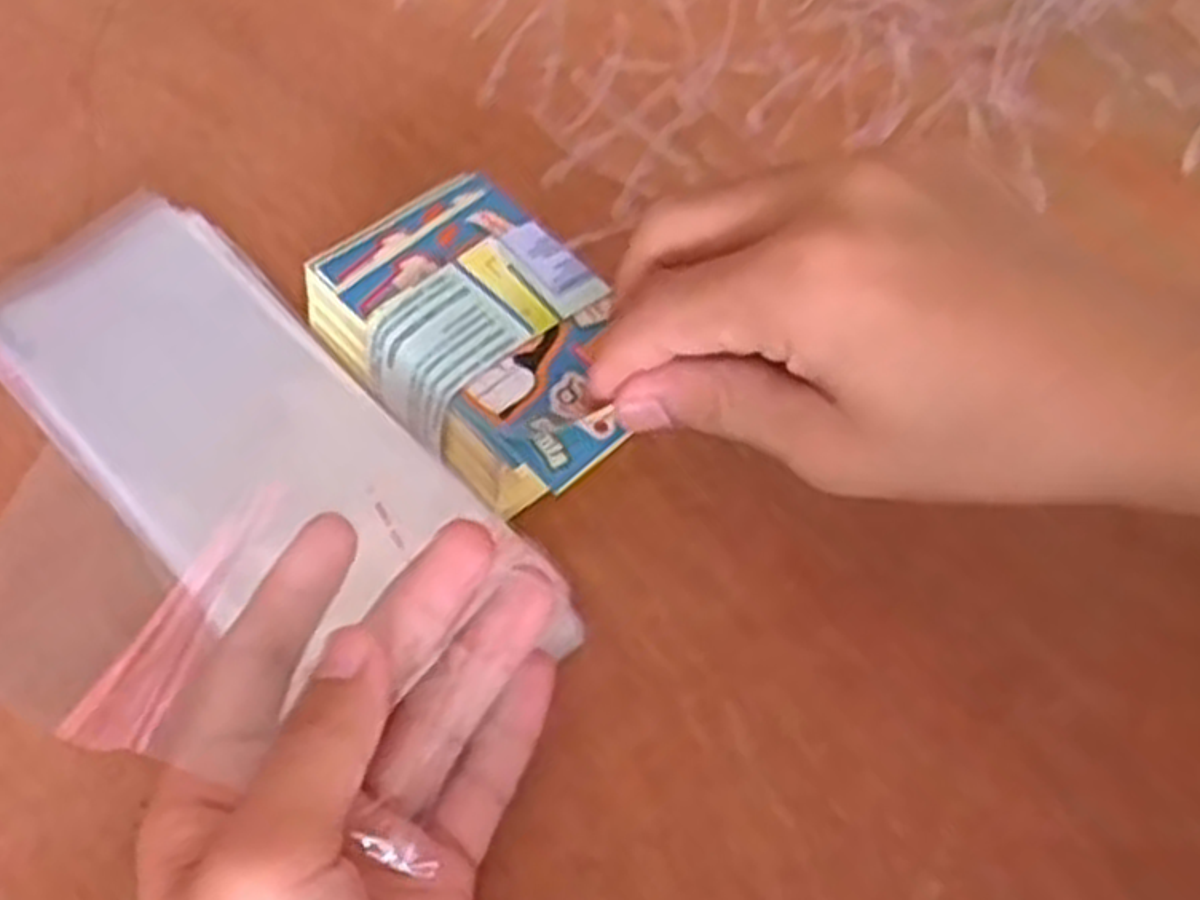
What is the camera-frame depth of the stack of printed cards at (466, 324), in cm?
34.8
